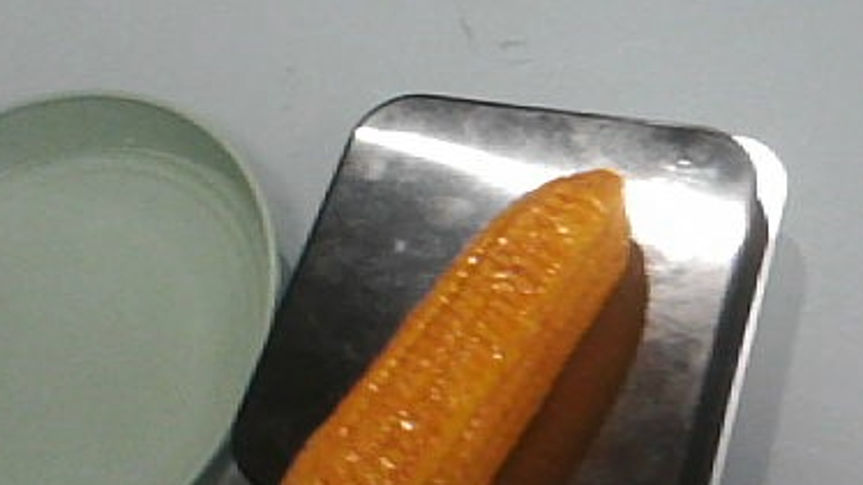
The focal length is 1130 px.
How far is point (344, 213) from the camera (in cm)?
36.1
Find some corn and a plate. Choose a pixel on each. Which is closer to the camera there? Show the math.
Corn: at (384, 483), depth ≈ 27.5 cm
Plate: at (26, 333), depth ≈ 40.9 cm
Depths: 27.5 < 40.9
Answer: corn
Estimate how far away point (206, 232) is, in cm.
40.8
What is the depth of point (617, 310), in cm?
32.4
